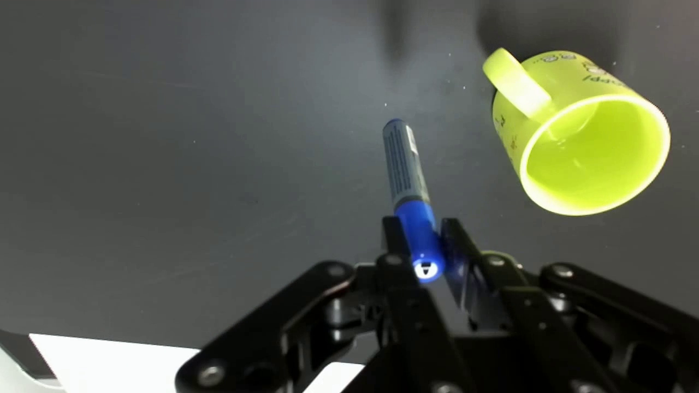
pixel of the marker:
(405, 160)
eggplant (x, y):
Eggplant not found
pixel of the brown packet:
Not in the image
